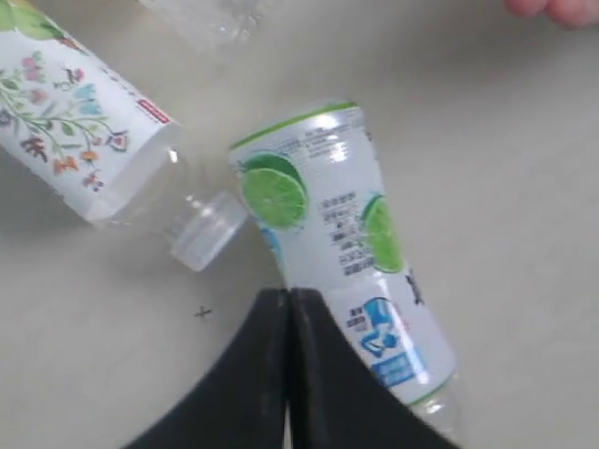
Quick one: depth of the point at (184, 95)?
About 29.9 centimetres
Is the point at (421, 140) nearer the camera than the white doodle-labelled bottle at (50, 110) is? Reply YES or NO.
NO
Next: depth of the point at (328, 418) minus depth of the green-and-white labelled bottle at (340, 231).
About -16.9 centimetres
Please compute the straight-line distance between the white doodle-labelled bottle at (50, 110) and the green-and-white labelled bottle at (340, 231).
About 13.9 centimetres
